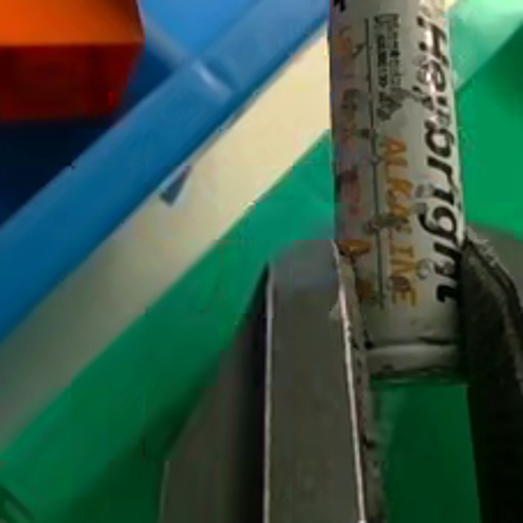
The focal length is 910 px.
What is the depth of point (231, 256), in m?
0.12
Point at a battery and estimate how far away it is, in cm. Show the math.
Position in the image: (392, 180)
Endpoints: (332, 169), (459, 164)
Size in the image = sqrt((459 - 332)**2 + (169 - 164)**2) = 127 px
True size ~ 1.4 cm
Distance from the camera = focal length * true size / size in the image = 910 * 1.4 / 127 = 10.0 cm
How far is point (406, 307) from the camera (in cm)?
8.9
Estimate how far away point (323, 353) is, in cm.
7.1
